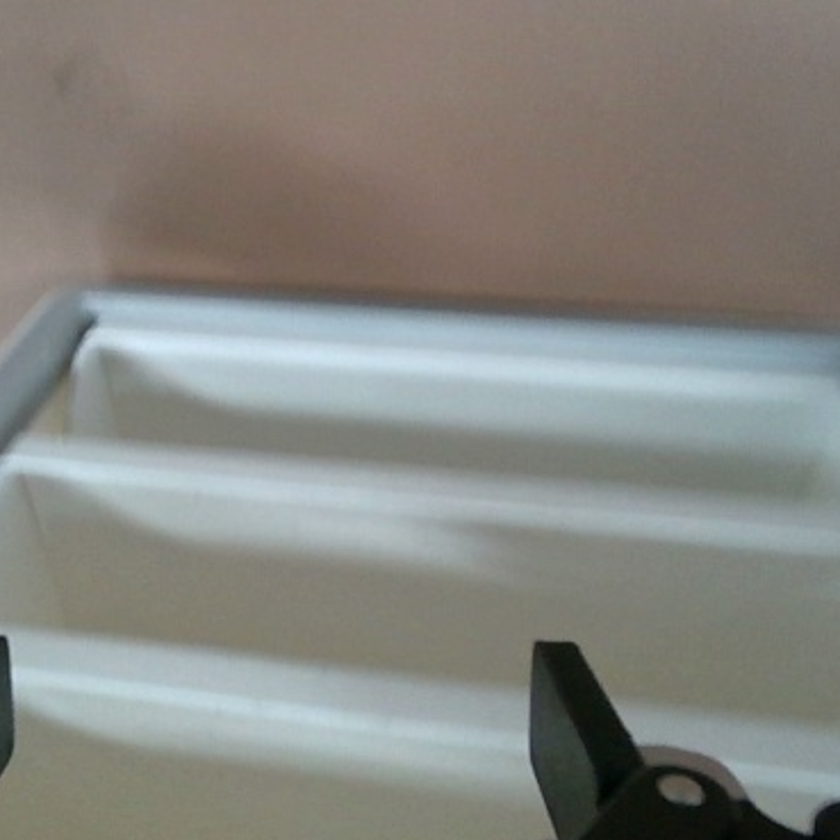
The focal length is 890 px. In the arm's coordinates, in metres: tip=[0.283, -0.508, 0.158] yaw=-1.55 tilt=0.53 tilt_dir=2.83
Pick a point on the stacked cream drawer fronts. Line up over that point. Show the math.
Stacked cream drawer fronts: at (456, 563)
Where the gripper would land: (385, 270)
Offset right in the image ≈ 0.032 m
Offset up in the image ≈ -0.042 m
Image right, in the arm's axes = (cos(yaw), sin(yaw)) = (cos(-1.55), sin(-1.55)) = (0.021, -1.000)
Image up, in the arm's axes = (-sin(yaw), cos(yaw)) = (1.000, 0.021)
Move = offset right × image right + offset up × image up = 0.032 × (0.021, -1.000) + (-0.042) × (1.000, 0.021) = (-0.041, -0.033) m
Target = tip + move = (0.283, -0.508) + (-0.041, -0.033) = (0.242, -0.541) m
Distance to move = √((-0.041)² + (-0.033)²) = 0.053 m
Lined up before the move (within 0.02 m)? 0.053 ≥ 0.02, so no
